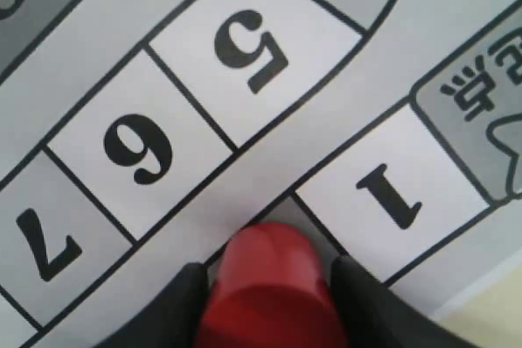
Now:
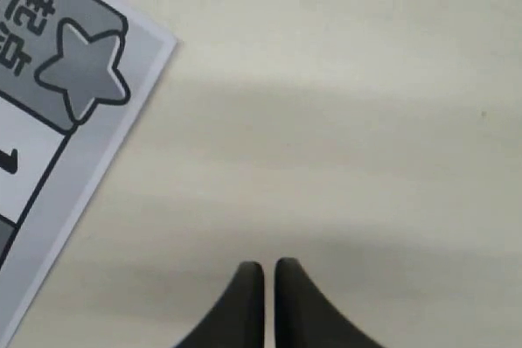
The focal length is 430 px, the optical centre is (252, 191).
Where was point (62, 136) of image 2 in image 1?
[486, 205]
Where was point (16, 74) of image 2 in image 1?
[466, 119]
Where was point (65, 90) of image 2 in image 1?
[516, 155]
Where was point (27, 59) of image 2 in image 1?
[488, 107]
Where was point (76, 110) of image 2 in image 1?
[518, 181]
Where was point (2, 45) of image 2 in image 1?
[467, 81]
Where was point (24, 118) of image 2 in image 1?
[451, 171]
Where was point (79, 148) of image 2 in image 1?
[499, 224]
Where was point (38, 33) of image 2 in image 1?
[517, 82]
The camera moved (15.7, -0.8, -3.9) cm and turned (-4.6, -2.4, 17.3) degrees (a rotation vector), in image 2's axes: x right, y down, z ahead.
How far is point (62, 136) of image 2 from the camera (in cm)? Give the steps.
In image 1: (486, 205)
Lens distortion: small
With the camera's turn undone = (486, 205) rotated by (4.6, 2.4, -17.3) degrees = (500, 96)
Parallax in x = 500 - 62 = 438 px
Pixels from centre = 500 - 252 = 248 px
Depth = (focal length × move right - pixels from centre × move ahead) / parallax = (430 × 15.7 - 248 × (-3.9)) / 438 = (6751 - (-967.2)) / 438 = 7718.2 / 438 = 17.6 cm
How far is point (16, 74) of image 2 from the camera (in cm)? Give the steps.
In image 1: (466, 119)
Lens distortion: small
With the camera's turn undone = (466, 119) rotated by (4.6, 2.4, -17.3) degrees = (456, 15)
Parallax in x = 456 - 16 = 440 px
Pixels from centre = 456 - 252 = 204 px
Depth = (focal length × move right - pixels from centre × move ahead) / parallax = (430 × 15.7 - 204 × (-3.9)) / 440 = (6751 - (-795.6)) / 440 = 7546.6 / 440 = 17.2 cm
